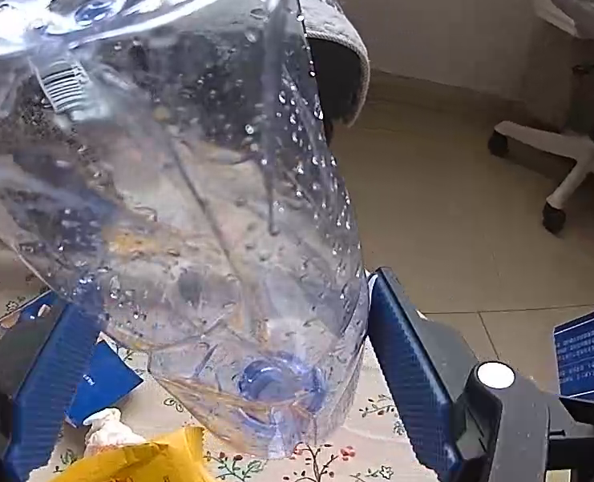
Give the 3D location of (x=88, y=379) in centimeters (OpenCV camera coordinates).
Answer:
(-12.4, 8.9, 27.9)

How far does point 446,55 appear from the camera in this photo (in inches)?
51.03

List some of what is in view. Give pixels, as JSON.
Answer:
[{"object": "crushed water bottle", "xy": [156, 170]}]

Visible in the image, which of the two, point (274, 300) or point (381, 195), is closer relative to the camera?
point (274, 300)

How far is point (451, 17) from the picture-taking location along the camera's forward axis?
1216 millimetres

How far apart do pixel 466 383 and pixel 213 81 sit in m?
0.06

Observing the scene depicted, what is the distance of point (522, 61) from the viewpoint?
1335 millimetres

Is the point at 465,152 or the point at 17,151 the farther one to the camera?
the point at 465,152

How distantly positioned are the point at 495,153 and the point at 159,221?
1368 millimetres

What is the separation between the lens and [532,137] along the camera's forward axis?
124.1 centimetres

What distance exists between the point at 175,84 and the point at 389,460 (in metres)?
0.31

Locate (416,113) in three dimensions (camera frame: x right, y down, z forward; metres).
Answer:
(0.347, -0.354, 1.356)

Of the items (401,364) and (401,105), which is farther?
(401,105)

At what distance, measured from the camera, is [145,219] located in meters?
0.07

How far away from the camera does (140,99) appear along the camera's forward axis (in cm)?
5.8

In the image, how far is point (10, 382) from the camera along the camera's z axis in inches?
2.74

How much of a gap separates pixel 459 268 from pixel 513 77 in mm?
806

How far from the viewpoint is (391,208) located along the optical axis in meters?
0.98
